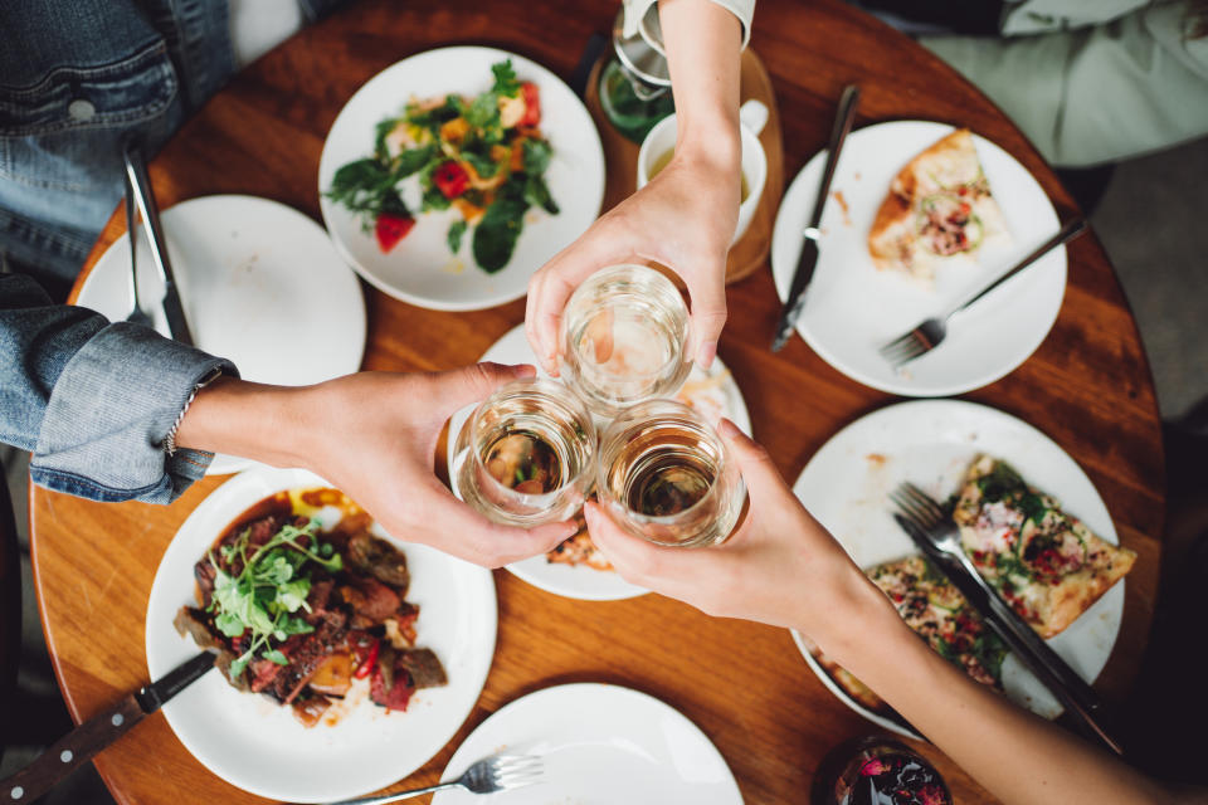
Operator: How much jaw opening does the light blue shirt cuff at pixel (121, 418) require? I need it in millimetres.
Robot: About 118 mm, judging by the image.
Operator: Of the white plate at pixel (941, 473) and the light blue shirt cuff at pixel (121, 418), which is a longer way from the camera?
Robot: The more distant is the white plate.
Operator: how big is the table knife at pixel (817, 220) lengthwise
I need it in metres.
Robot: close to 0.219 m
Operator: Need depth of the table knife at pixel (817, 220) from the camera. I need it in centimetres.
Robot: Around 68.7 cm.
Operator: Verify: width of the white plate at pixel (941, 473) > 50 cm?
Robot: no
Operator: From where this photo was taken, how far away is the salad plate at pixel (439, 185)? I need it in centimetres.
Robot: Close to 70.5 cm.
